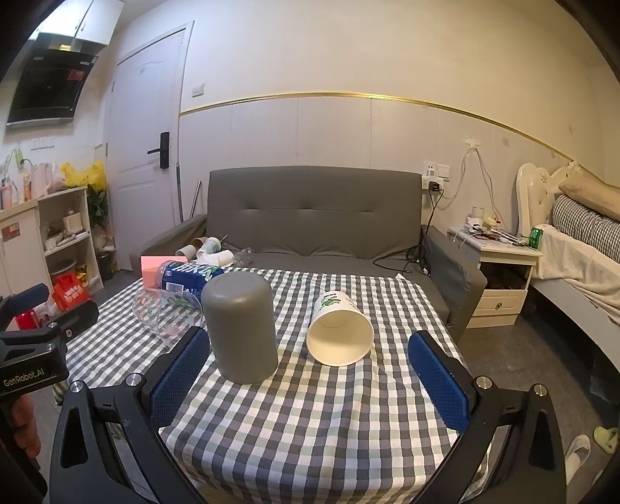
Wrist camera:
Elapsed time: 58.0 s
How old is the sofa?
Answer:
Can't tell from the photo
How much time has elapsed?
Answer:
58.0 s
Tell me the distance between the camera and point 189,94.
Answer:
1.142 m
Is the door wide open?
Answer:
No, it's closed
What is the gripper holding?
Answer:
Nothing
Of the spot located at 339,330 and the nightstand located at 500,271, which has the smaller depth?
Answer:
the spot located at 339,330
